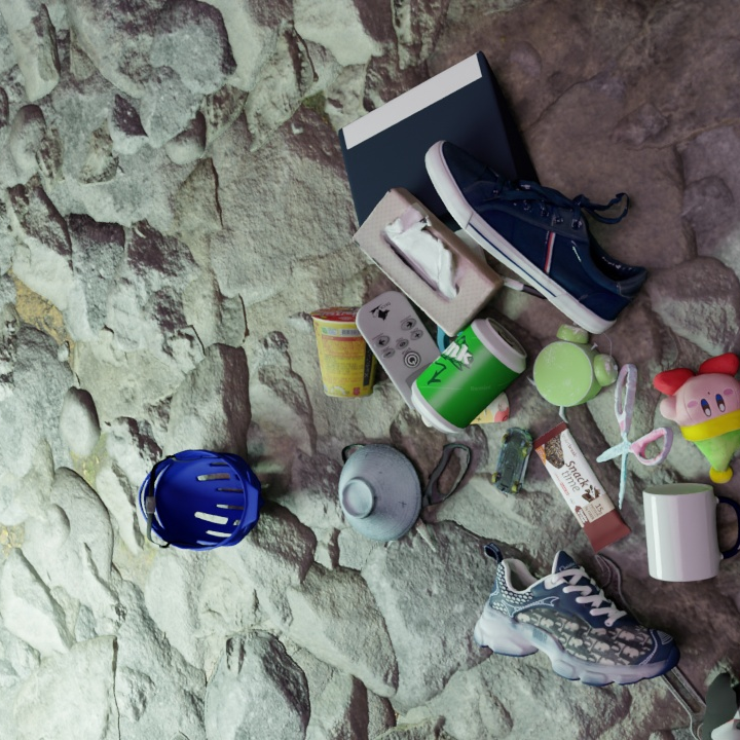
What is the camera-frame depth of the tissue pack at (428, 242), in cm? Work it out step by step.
Edge pixels: (374, 207), (480, 311)
Real span parallel to the image plane ≈ 18.1 cm
Span in pixels = √((480 − 374)² + (311 − 207)²) = 148 px
Focal length ≈ 940 px
Distance from the camera = focal length × real span / span in pixels = 940 × 18.1 / 148 = 115.0 cm
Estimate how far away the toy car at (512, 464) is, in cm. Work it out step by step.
Edge pixels: (522, 428), (505, 493)
Real span parallel to the image plane ≈ 8.6 cm
Span in pixels = √((522 − 505)² + (493 − 428)²) = 67 px
Distance from the camera = focal length × real span / span in pixels = 940 × 8.6 / 67 = 120.7 cm
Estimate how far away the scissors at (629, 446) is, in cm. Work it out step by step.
Edge pixels: (631, 364), (620, 509)
Real span parallel to the image plane ≈ 16.8 cm
Span in pixels = √((631 − 620)² + (509 − 364)²) = 145 px
Distance from the camera = focal length × real span / span in pixels = 940 × 16.8 / 145 = 108.9 cm
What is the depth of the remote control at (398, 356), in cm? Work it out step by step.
Edge pixels: (356, 314), (411, 403)
Real span parallel to the image plane ≈ 13.7 cm
Span in pixels = √((411 − 356)² + (403 − 314)²) = 105 px
Distance from the camera = focal length × real span / span in pixels = 940 × 13.7 / 105 = 122.6 cm
